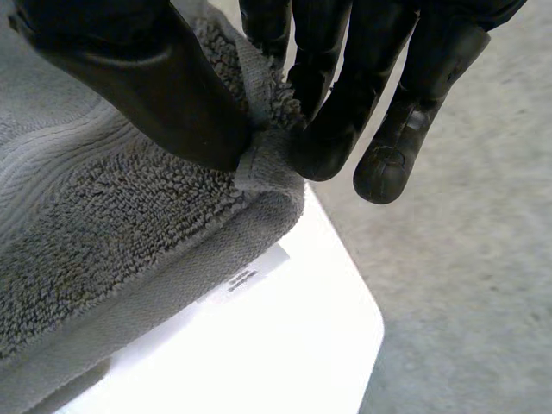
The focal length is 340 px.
More than 0.4 meters between the camera and the point at (404, 355)? Yes or no?
yes

Work out how much farther the point at (542, 186) lies from the camera than the point at (116, 390) does. Give it in metres. A rough figure will do.
0.25 meters

What distance is the point at (271, 277) from the camera at? Give it in metres. A rough figure will do.
0.47 meters

Please report the distance between the lens and the point at (471, 309). Give it in metres. A rough figure will do.
0.62 meters

Of the point at (237, 310) and the point at (533, 341), which sits deeper in the scene?
the point at (533, 341)

